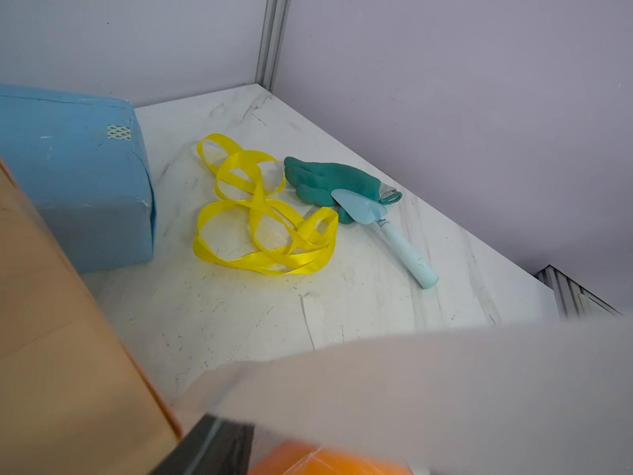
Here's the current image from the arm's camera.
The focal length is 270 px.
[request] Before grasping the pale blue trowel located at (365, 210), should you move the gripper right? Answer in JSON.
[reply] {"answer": true}
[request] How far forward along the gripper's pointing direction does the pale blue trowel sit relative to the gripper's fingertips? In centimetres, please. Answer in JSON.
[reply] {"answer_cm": 29.9}
